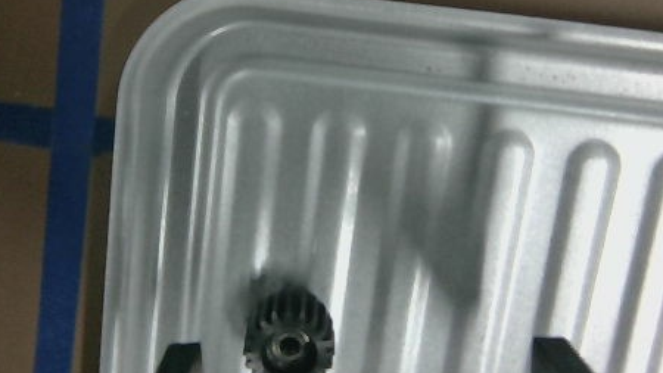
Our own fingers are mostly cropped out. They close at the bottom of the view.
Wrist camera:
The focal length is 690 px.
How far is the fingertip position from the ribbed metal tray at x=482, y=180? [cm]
Approximately 5.2 centimeters.

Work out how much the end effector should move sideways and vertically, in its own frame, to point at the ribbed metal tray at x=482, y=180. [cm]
2.9 centimeters right / 4.3 centimeters up.

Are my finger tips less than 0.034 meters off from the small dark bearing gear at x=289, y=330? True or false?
True.

